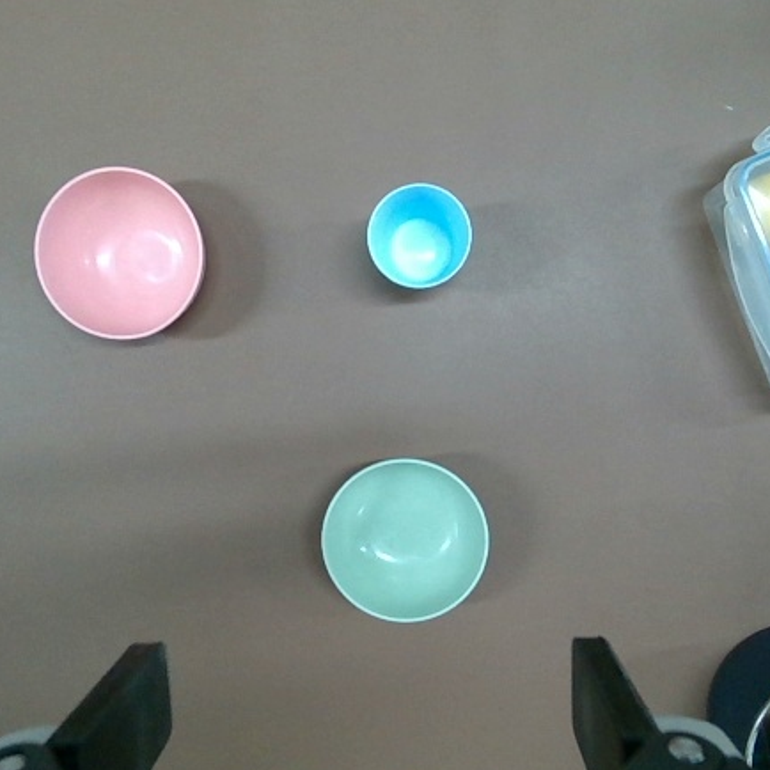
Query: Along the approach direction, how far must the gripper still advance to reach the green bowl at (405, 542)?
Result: 16.7 in
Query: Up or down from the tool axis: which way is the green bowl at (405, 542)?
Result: down
